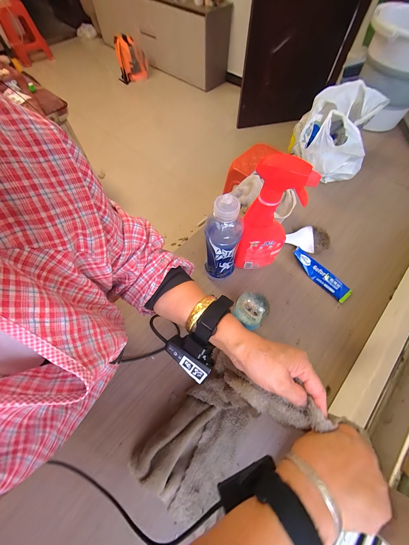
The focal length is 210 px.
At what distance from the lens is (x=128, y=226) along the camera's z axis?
0.264 metres

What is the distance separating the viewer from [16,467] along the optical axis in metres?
0.167

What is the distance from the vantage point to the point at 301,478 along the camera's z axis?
0.655 ft

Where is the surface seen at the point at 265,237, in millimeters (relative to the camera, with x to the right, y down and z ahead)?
(112, -66, 394)

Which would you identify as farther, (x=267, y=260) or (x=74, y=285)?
(x=267, y=260)

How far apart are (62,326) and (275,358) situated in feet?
0.713

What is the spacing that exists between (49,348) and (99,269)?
0.086 m

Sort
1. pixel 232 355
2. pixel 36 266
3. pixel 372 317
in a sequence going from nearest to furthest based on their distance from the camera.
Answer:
pixel 36 266 < pixel 232 355 < pixel 372 317

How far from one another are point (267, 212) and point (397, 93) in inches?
25.62

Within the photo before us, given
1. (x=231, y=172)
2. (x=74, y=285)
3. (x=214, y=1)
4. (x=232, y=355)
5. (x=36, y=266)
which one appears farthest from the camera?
(x=214, y=1)

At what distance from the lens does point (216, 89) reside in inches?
80.37

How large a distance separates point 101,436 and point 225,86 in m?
2.656

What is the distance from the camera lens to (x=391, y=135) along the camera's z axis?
71.6 cm

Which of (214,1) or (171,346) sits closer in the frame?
(171,346)

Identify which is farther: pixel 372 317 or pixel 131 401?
pixel 372 317

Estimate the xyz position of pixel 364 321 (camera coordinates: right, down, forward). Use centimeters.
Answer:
(33.9, 10.4, 45.0)

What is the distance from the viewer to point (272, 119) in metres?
2.123

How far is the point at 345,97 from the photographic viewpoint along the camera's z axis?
56.0cm

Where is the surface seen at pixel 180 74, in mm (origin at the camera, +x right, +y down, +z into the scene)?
(-236, -1941, 2084)

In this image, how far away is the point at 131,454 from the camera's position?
1.175ft

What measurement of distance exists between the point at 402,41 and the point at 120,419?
1.077m

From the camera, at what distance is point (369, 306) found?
18.26 inches

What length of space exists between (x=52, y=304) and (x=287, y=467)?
26.2 centimetres
